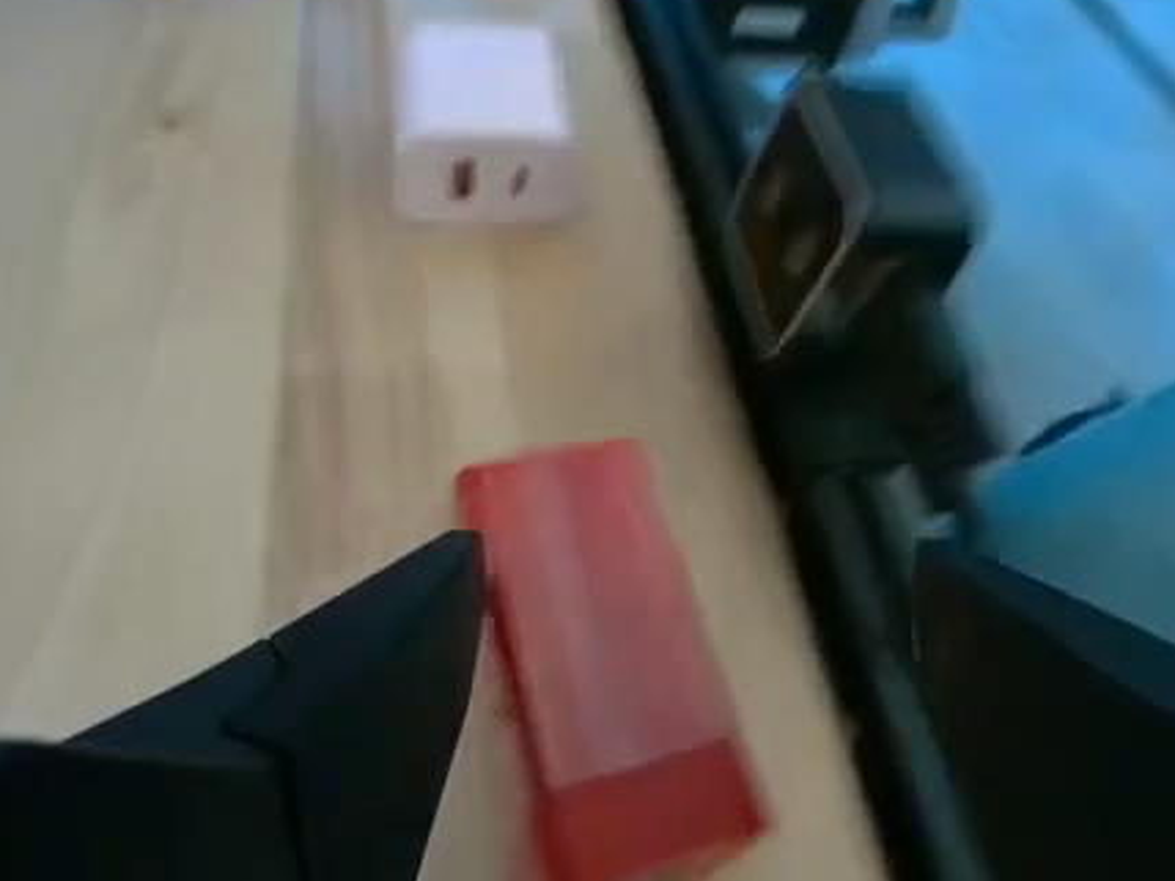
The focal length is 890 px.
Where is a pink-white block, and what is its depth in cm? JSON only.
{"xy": [481, 119], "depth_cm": 19.8}
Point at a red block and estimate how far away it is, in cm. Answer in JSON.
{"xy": [602, 662], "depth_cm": 10.8}
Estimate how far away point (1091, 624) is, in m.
0.080
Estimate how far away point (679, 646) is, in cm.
11.0
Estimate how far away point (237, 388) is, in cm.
17.8
